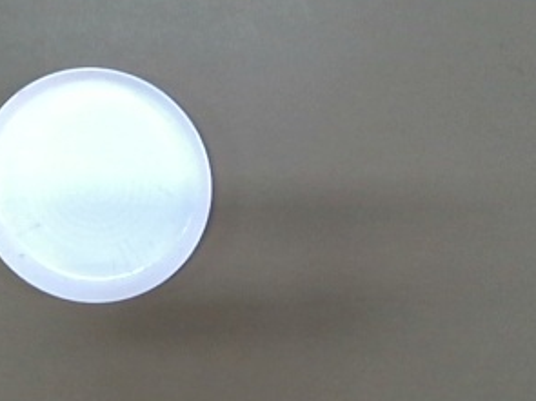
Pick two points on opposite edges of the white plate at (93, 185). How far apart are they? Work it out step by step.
True size ~ 18.3 cm
Edge pixels: (92, 68), (92, 302)
Size in pixels = 302 - 68 = 234 px
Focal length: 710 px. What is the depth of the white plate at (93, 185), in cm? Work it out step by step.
Depth = focal length * true size / size in pixels = 710 * 18.3 / 234 = 55.5 cm
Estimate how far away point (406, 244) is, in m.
0.562
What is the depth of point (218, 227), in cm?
56.1
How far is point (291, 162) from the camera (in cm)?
55.2
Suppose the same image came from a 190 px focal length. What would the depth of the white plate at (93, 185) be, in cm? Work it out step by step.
Depth = focal length * true size / size in pixels = 190 * 18.3 / 234 = 14.9 cm
